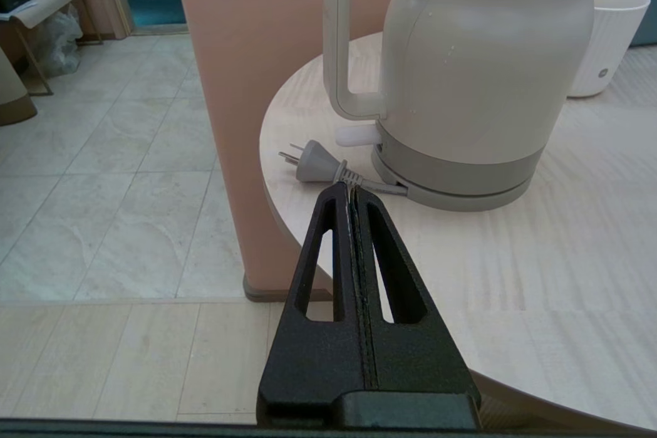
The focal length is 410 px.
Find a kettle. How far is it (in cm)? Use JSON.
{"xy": [485, 44], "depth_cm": 24.8}
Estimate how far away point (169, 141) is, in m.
1.71
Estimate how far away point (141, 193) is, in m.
1.48
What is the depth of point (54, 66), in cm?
211.3
